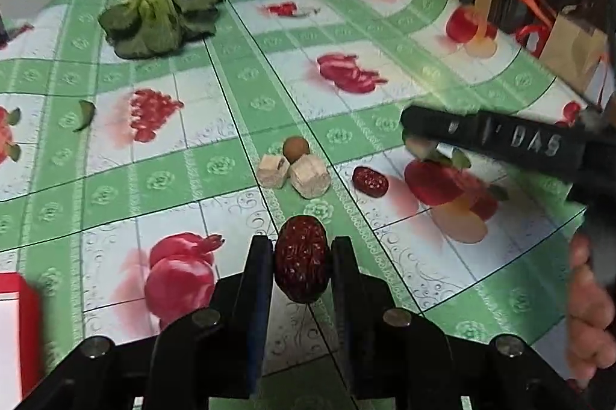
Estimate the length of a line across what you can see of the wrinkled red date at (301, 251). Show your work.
Real size ≈ 3.0 cm
Opposite edges: (301, 215), (301, 303)
Size in the image = 303 - 215 = 88 px
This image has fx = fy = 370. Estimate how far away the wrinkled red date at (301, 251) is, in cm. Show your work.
Depth = focal length · real size / size in the image = 370 · 3.0 / 88 = 12.6 cm
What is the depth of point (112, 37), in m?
0.420
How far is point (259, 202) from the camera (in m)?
0.258
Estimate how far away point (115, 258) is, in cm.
21.7
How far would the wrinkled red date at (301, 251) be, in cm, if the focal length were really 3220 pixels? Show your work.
Depth = focal length · real size / size in the image = 3220 · 3.0 / 88 = 109.8 cm
